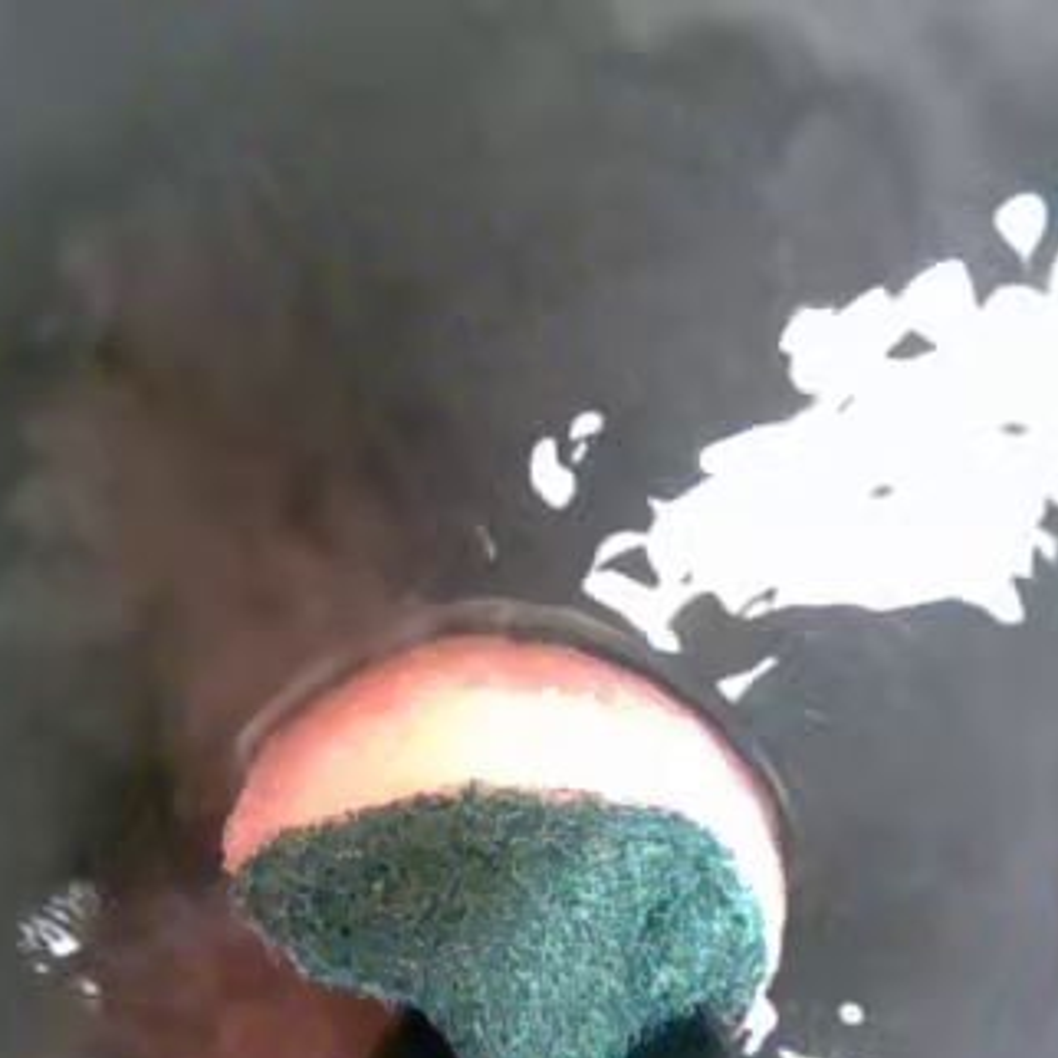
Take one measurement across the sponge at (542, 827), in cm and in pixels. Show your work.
Real size: about 3.1 cm
Edge pixels: (396, 1005), (660, 686)
Apparent size = sqrt((660 - 396)^2 + (1005 - 686)^2) = 414 px
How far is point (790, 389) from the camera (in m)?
0.09
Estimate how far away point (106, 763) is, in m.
0.09
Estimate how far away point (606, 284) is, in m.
0.09
